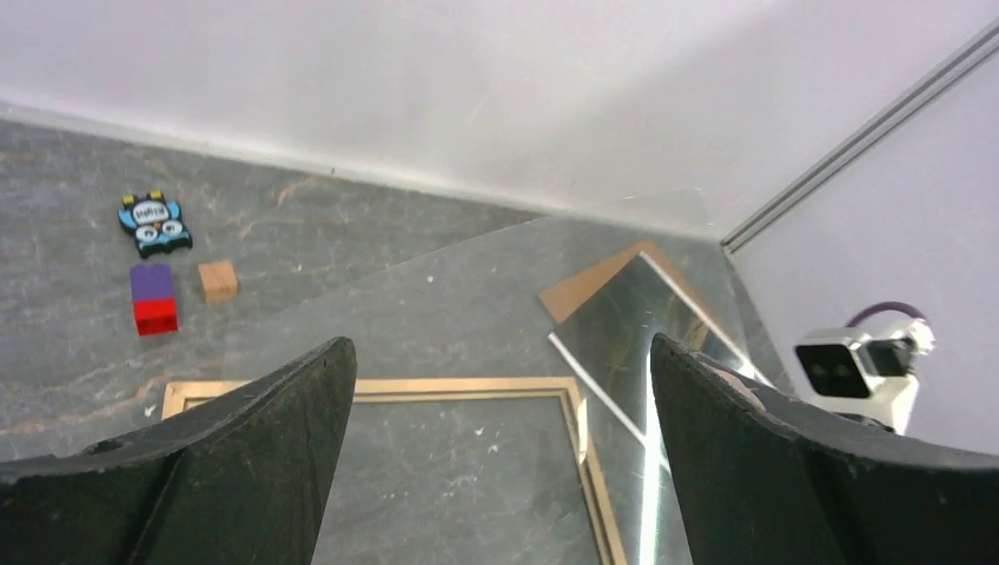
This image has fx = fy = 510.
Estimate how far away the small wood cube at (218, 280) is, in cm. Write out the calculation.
Physical size: about 3.8 cm
Edges: (215, 263), (223, 299)
Size in the image = sqrt((223 - 215)^2 + (299 - 263)^2) = 37 px
Depth = focal length * physical size / size in the image = 510 * 3.8 / 37 = 52.4 cm
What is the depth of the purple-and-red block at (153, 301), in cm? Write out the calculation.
Physical size: about 6.6 cm
Edges: (149, 264), (158, 333)
Size in the image = sqrt((158 - 149)^2 + (333 - 264)^2) = 70 px
Depth = focal length * physical size / size in the image = 510 * 6.6 / 70 = 48.1 cm
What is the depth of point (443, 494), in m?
0.514
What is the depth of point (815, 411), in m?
0.090
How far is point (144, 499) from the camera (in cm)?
6.2
